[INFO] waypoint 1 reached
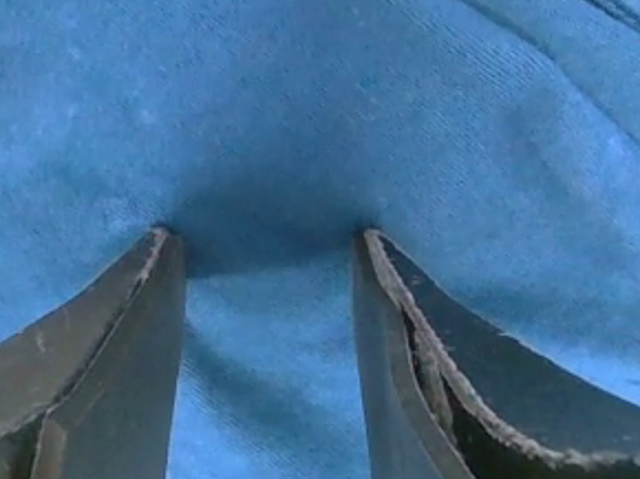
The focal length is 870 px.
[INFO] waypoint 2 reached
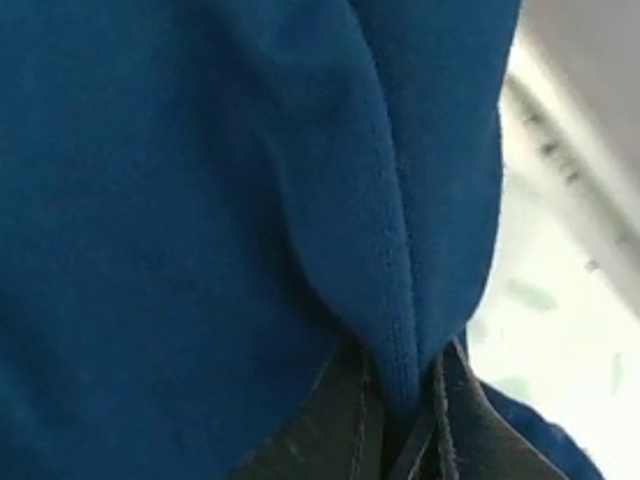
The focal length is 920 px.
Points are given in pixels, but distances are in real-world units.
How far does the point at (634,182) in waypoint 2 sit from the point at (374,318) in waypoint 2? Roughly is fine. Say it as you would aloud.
Nineteen centimetres.

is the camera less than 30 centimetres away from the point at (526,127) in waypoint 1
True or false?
True.

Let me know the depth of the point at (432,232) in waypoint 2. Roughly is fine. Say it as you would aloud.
Twelve centimetres.

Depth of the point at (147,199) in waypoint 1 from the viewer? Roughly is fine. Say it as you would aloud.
Fourteen centimetres.

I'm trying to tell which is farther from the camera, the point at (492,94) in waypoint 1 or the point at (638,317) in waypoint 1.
The point at (638,317) in waypoint 1.

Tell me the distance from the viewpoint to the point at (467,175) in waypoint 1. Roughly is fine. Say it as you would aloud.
Fourteen centimetres.

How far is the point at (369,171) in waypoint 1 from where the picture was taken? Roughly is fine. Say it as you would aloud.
Fourteen centimetres.

